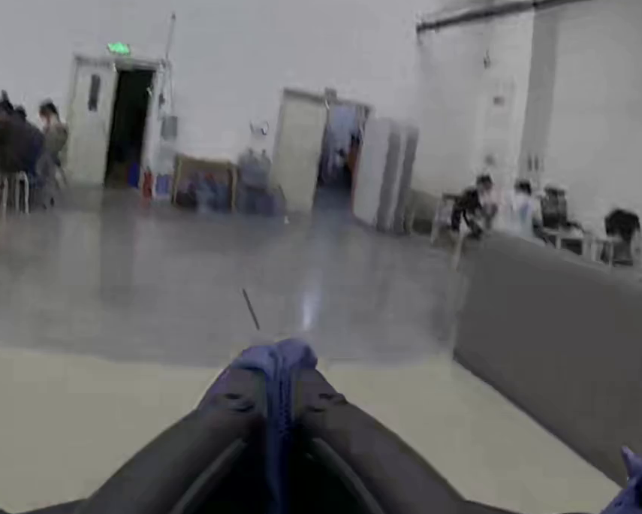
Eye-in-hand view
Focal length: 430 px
the point at column 191, row 219 camera distance: 5.66 m
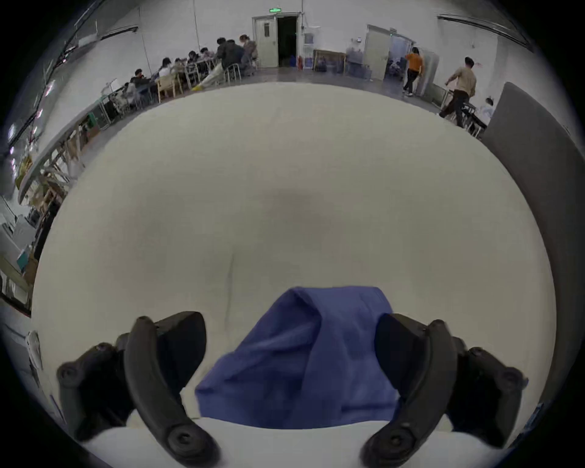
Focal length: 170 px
the point at column 416, row 108 camera distance: 0.46 m
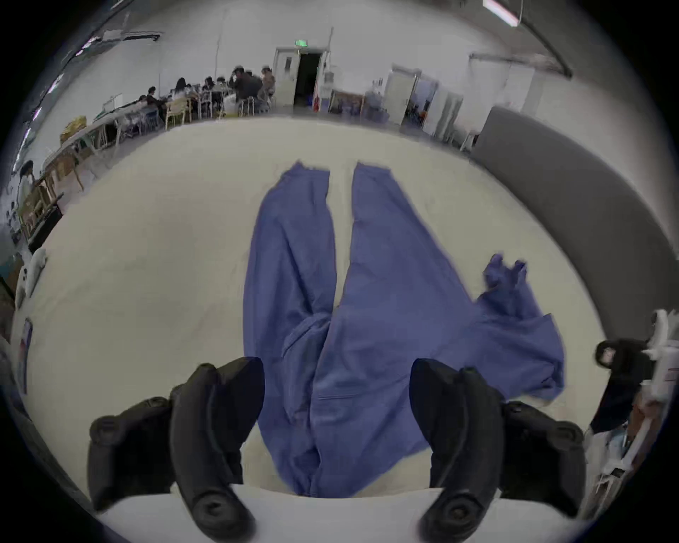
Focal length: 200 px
the point at column 185, row 167 camera distance: 0.37 m
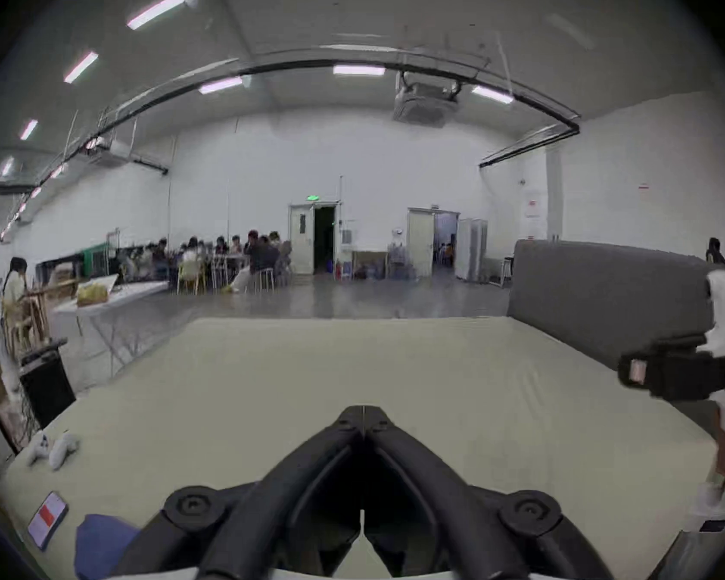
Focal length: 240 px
the point at column 337, row 221 camera distance: 7.07 m
